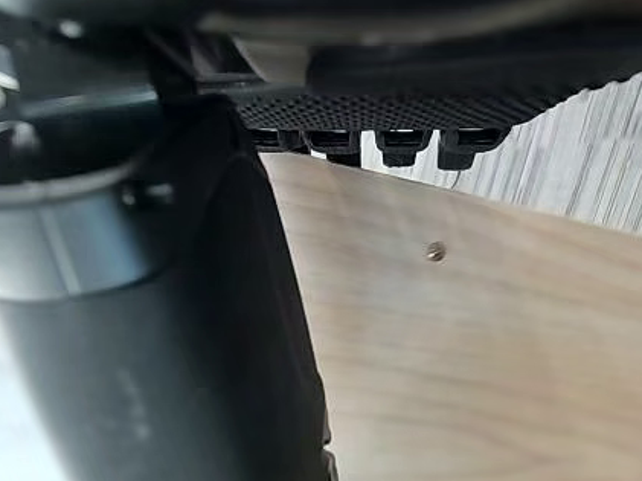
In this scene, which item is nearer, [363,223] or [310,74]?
[310,74]

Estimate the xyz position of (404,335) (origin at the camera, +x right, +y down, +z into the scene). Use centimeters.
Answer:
(3.7, 4.2, 19.9)

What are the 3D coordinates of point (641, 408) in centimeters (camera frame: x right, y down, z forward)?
(16.7, 8.7, 21.5)

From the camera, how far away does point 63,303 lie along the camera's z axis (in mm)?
52

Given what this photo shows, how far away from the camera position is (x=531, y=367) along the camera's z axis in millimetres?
207

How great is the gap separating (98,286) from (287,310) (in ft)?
0.10

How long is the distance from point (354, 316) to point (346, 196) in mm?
52

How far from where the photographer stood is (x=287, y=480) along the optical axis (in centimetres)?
7.0

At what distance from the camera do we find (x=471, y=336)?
0.20 meters

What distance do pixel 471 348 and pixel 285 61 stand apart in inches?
6.95

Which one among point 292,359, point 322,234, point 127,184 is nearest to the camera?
point 127,184

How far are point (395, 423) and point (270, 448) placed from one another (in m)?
0.15

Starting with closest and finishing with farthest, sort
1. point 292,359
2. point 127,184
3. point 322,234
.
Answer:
point 127,184
point 292,359
point 322,234

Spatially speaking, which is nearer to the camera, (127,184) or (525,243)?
(127,184)

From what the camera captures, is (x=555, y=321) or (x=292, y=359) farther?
(x=555, y=321)

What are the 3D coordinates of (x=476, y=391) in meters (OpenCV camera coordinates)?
(0.073, 0.071, 0.204)

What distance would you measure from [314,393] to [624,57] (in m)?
0.07

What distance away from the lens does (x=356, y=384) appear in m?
0.20

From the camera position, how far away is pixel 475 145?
117mm

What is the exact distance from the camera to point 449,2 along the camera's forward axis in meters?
0.05

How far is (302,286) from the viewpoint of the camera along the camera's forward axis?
0.634 ft

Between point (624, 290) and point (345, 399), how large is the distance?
149mm

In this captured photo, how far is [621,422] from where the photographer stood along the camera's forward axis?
0.21 m
